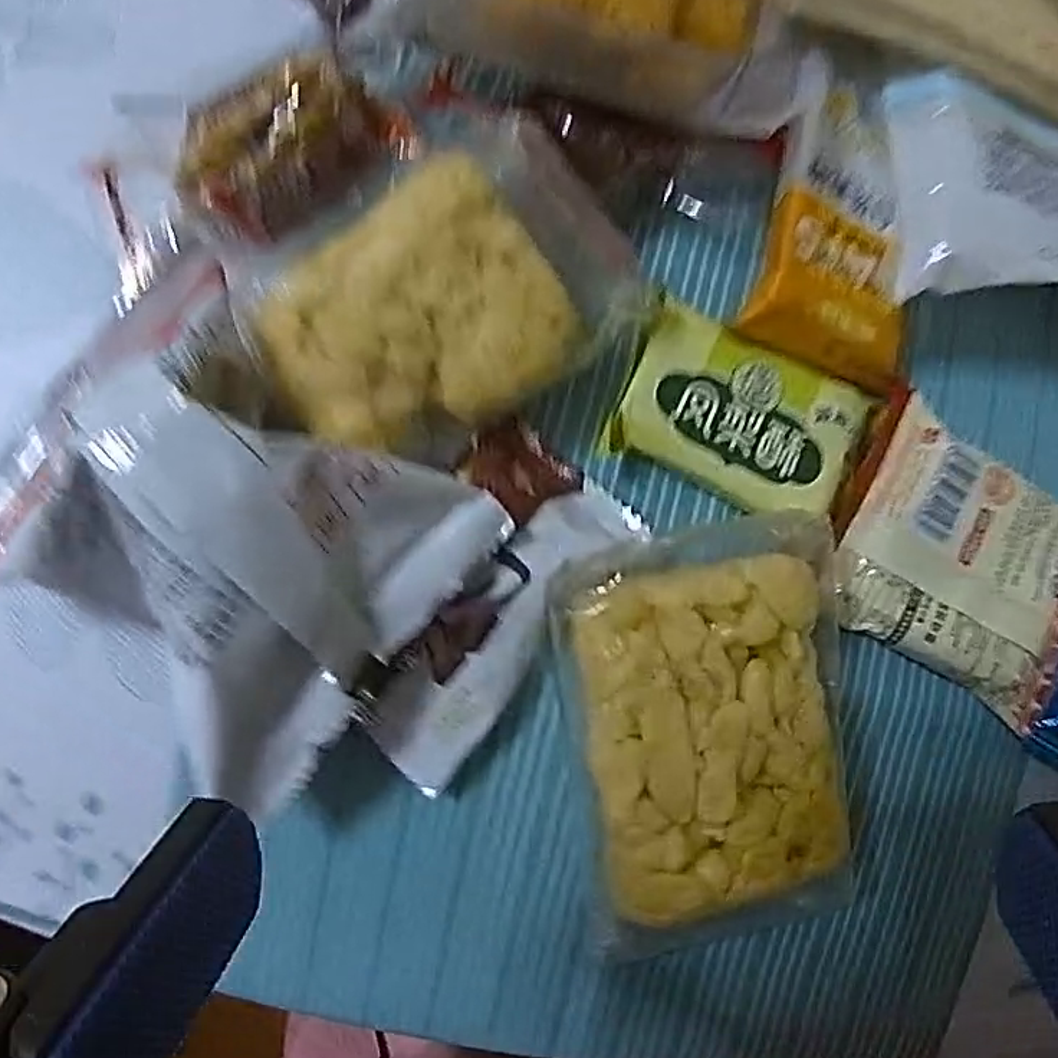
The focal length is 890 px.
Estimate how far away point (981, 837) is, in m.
0.260
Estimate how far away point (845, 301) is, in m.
0.218
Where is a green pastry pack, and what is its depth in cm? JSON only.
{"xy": [739, 419], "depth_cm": 22.4}
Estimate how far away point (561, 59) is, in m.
0.188
